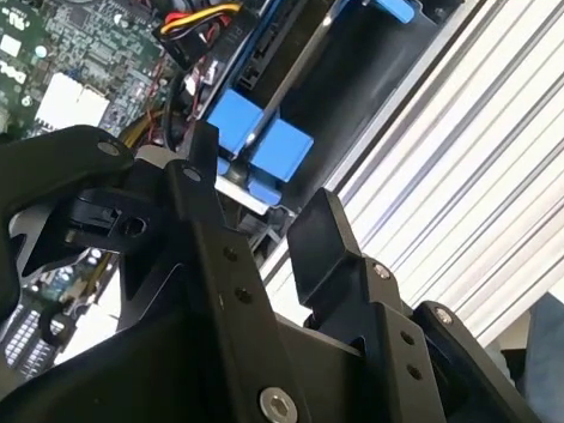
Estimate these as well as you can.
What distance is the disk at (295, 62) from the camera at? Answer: 0.218 meters
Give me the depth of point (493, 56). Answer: 0.370 meters
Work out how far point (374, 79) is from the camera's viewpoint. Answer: 0.257 meters
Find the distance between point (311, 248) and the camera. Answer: 0.140 meters
